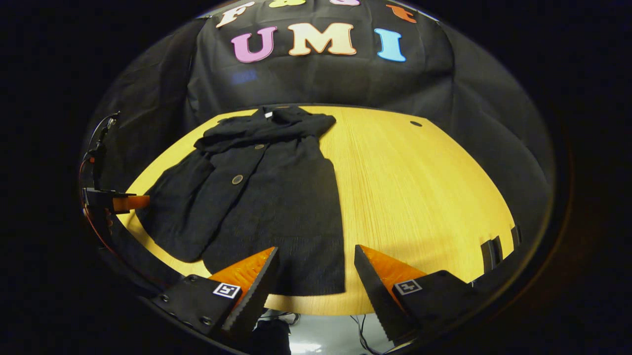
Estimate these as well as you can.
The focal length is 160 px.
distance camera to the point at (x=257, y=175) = 28 centimetres.
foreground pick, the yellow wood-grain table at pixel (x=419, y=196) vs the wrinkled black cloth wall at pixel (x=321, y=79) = The yellow wood-grain table.
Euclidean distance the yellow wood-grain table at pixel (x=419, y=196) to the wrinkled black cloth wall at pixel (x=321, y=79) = 85 centimetres.
